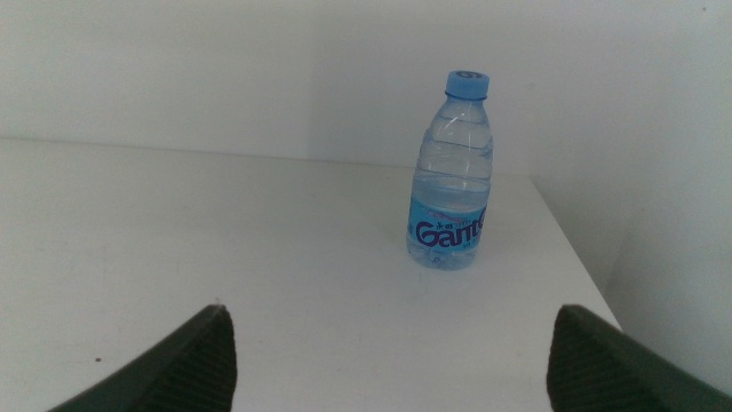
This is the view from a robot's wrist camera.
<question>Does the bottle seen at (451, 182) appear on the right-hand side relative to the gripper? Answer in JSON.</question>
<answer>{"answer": true}</answer>
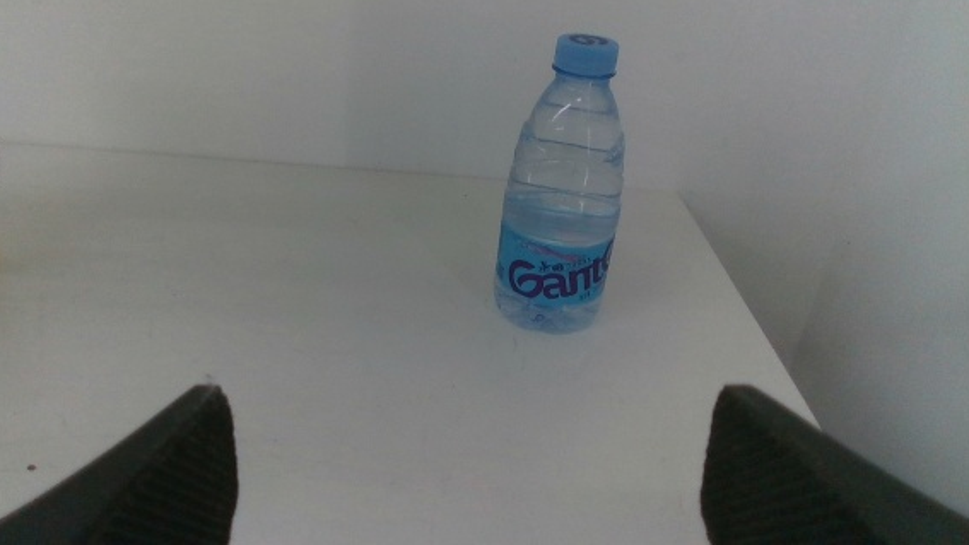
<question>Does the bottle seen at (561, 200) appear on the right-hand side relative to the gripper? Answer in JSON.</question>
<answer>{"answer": true}</answer>
